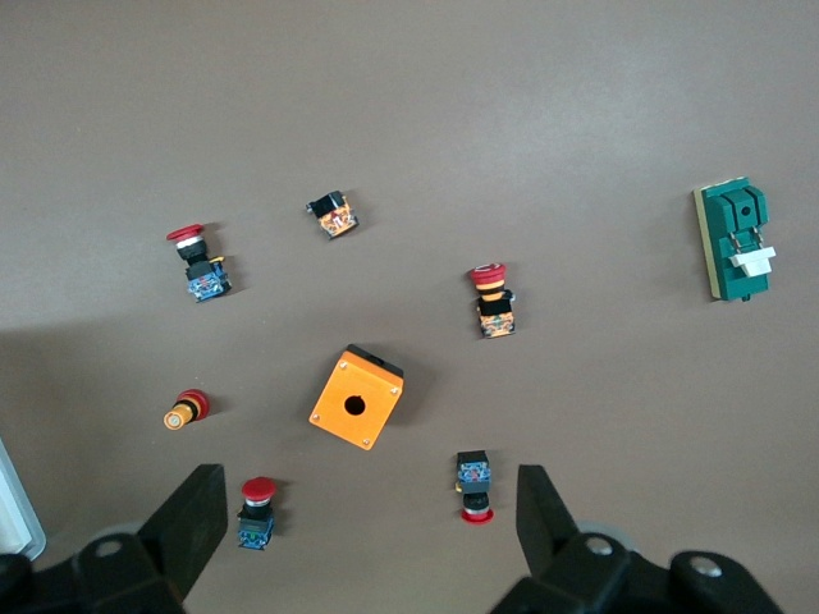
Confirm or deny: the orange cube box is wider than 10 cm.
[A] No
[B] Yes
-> A
